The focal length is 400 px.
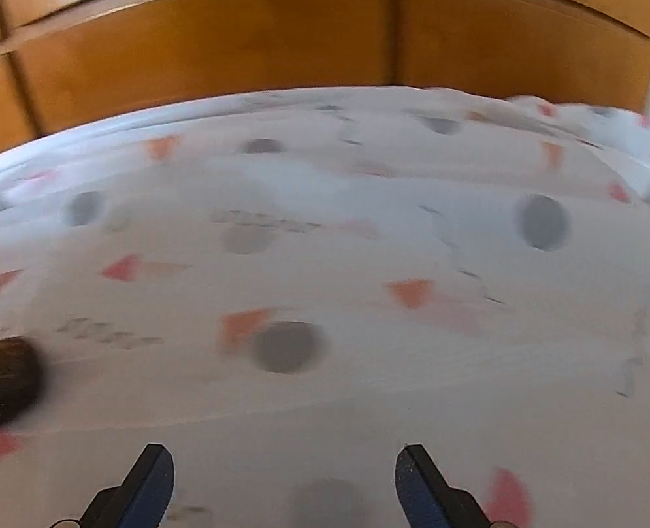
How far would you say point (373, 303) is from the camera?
0.194 m

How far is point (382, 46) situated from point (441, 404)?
0.349m

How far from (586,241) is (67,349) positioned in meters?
0.290

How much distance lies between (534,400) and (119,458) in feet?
0.578

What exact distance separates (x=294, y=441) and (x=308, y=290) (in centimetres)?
8.2

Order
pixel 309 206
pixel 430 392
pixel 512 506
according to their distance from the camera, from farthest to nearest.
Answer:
1. pixel 309 206
2. pixel 430 392
3. pixel 512 506

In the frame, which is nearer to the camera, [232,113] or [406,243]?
[406,243]

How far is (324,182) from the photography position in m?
0.252

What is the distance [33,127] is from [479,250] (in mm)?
454

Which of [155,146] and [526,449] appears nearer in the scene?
[526,449]

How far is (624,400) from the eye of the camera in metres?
0.146

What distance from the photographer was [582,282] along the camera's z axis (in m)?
0.197

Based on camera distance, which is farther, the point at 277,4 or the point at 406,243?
the point at 277,4

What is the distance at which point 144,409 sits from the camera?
0.149 meters

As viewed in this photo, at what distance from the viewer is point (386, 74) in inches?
15.10

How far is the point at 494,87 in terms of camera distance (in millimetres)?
393

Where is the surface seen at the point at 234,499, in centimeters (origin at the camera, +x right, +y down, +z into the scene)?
(-3.1, 8.3, 12.2)

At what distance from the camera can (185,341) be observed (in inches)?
6.99

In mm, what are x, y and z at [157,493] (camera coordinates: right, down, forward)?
(-44, 59, 86)

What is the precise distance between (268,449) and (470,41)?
0.418 metres

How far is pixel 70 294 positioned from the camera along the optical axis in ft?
0.677

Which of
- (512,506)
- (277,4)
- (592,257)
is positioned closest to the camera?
(512,506)

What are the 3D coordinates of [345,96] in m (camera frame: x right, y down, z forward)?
(0.023, -0.166, 0.373)
